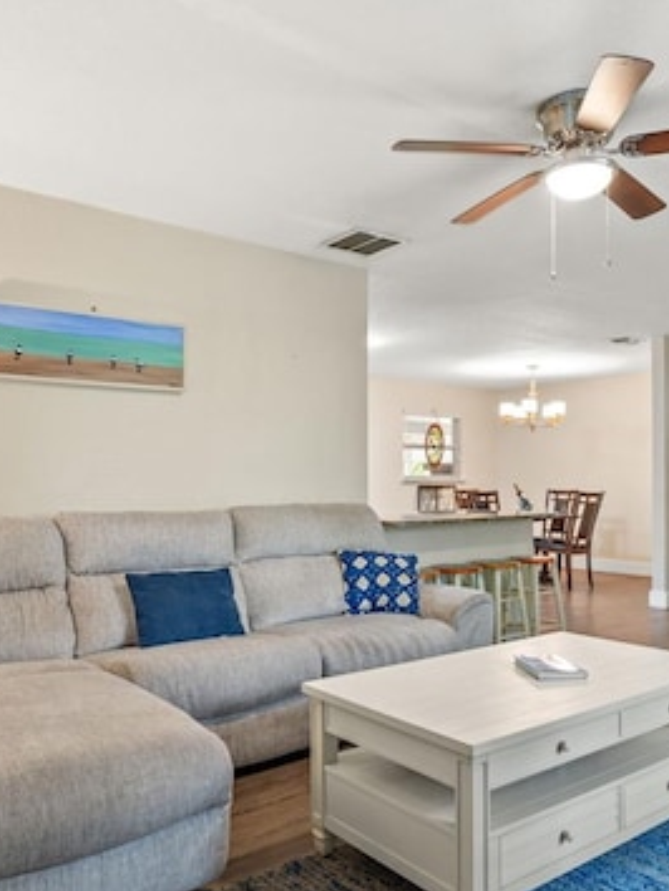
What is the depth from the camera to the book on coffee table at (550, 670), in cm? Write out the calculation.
Opposite edges: (516, 667), (586, 670)
Physical size across the view ≈ 21.5 cm
Size in the image = √((586 − 516)² + (670 − 667)²) = 70 px
Focal length ≈ 740 px
Distance from the camera = focal length × physical size / size in the image = 740 × 21.5 / 70 = 227.3 cm
